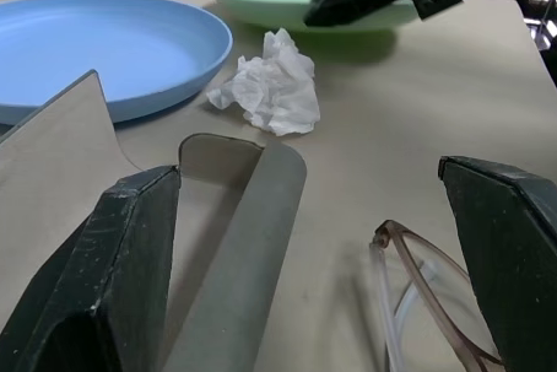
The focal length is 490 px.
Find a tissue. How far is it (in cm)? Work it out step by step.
Position in the image: (274, 87)
Endpoints: (239, 58), (313, 127)
Size in pixels = sqrt((313 - 239)^2 + (127 - 58)^2) = 101 px
True size: about 6.2 cm
Depth = focal length * true size / size in pixels = 490 * 6.2 / 101 = 30.1 cm
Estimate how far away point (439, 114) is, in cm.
29.4
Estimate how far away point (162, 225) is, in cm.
8.9
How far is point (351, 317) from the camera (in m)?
0.164
